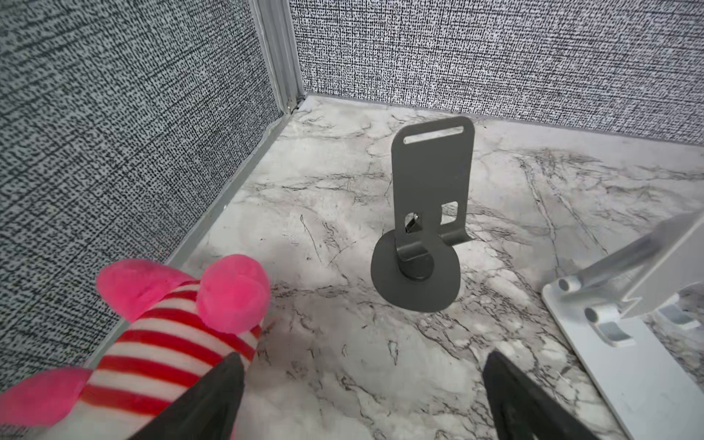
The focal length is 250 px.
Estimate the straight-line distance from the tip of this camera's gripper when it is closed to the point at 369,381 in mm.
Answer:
103

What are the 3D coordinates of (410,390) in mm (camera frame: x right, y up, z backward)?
(34, -111, -177)

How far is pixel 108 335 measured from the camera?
9.77 inches

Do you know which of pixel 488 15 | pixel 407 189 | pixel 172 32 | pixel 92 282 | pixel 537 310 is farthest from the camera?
pixel 488 15

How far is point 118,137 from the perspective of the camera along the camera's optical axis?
23.1 centimetres

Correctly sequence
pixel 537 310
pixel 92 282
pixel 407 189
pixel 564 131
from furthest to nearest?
1. pixel 564 131
2. pixel 92 282
3. pixel 537 310
4. pixel 407 189

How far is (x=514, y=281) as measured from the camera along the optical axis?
22.5 centimetres

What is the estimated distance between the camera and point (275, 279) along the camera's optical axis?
22.7 centimetres

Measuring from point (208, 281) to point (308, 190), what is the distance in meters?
0.17

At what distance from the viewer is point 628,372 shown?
0.576ft

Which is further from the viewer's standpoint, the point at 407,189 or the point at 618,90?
the point at 618,90

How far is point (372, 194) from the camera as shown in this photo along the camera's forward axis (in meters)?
0.29

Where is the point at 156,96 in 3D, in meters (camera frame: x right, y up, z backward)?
(-0.216, 0.126, -0.257)

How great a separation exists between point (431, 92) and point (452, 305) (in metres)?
0.35

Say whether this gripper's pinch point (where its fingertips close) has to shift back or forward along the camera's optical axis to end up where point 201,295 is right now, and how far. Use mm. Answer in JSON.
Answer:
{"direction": "forward", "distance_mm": 45}

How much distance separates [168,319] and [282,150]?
24.5 centimetres

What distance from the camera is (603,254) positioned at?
24.1cm

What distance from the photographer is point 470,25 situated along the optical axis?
1.149 feet

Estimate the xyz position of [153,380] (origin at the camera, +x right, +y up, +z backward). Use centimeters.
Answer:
(-10.2, -7.0, -11.9)

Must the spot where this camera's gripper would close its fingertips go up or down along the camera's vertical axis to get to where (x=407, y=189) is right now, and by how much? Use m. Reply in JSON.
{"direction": "up", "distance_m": 0.072}

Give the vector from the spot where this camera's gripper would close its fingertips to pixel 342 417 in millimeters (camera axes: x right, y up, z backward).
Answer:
(-13, -71, -74)

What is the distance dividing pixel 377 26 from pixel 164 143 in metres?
0.33

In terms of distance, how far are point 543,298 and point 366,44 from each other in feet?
1.34

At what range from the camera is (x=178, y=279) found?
16.9cm

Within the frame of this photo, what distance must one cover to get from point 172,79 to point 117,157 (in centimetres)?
10.0

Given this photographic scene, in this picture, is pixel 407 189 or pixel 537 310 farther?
pixel 537 310

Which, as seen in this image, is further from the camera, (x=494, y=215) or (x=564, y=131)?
(x=564, y=131)
